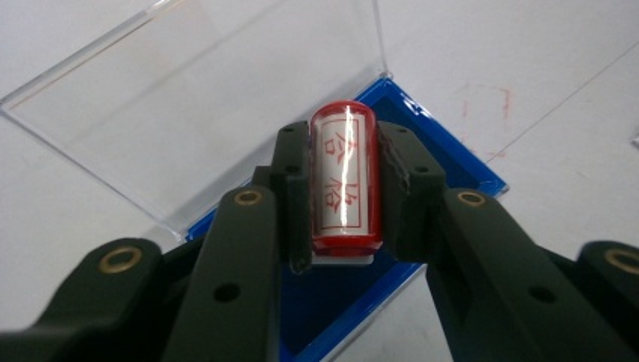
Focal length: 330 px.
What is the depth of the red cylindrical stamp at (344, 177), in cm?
10.3
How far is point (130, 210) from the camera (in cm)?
17.6
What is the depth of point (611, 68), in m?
0.188
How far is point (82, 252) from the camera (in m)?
0.170
